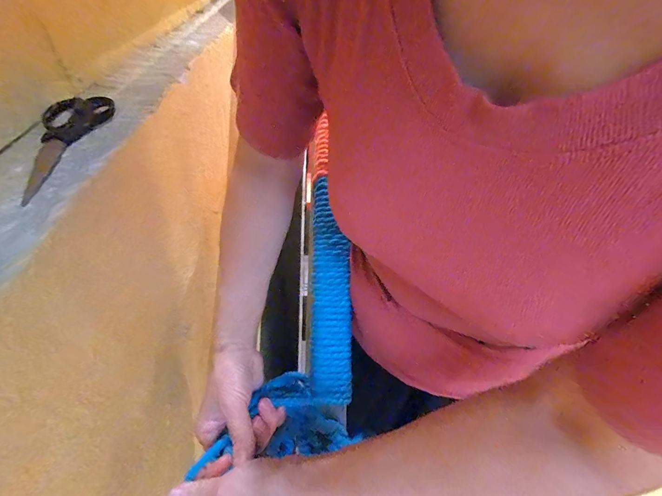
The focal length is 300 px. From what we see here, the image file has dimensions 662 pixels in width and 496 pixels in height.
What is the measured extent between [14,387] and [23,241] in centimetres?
10.3

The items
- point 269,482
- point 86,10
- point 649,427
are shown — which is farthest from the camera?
point 86,10

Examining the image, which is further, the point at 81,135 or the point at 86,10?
the point at 86,10

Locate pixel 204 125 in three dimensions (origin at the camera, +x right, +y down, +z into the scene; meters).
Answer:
(-0.231, -0.225, 0.554)

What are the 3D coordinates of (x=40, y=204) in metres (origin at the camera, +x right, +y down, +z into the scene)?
(-0.247, -0.037, 0.258)

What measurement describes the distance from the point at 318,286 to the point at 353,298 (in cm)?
4.7

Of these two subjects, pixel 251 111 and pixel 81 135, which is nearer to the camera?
pixel 251 111

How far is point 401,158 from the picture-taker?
0.242 m

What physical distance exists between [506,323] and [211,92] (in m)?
0.643

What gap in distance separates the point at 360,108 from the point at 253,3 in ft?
0.328

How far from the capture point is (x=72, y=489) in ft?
0.810

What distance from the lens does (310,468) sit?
0.841 feet

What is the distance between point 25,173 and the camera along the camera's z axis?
285mm

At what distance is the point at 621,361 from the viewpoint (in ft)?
0.552

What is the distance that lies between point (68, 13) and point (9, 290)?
50.5 cm

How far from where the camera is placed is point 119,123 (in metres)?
0.364

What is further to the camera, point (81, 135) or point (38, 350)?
point (81, 135)

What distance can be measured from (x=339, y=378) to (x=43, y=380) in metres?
0.273

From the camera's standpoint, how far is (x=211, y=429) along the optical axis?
0.320 metres

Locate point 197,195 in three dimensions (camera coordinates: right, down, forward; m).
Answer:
(-0.226, -0.089, 0.512)

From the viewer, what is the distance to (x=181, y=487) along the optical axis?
27.2 cm

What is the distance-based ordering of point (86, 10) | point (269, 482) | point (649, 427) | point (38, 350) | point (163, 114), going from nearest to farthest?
point (649, 427) < point (38, 350) < point (269, 482) < point (163, 114) < point (86, 10)

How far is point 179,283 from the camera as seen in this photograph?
1.440 feet
